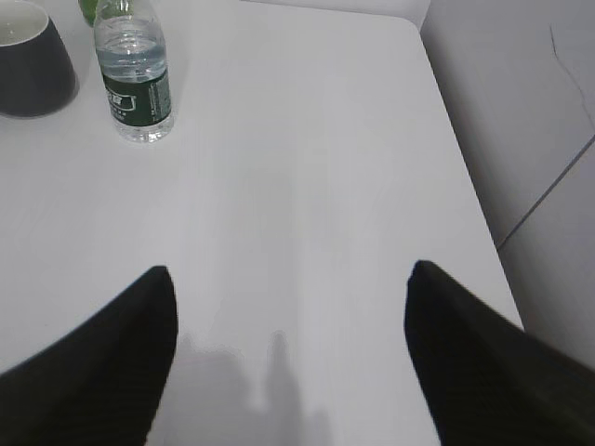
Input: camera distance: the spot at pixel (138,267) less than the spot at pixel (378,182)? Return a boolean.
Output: true
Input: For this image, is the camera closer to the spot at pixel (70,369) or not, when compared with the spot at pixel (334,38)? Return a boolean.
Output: true
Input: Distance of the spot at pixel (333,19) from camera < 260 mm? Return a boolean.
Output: false
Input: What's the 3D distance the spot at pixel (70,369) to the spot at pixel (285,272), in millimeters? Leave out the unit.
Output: 314
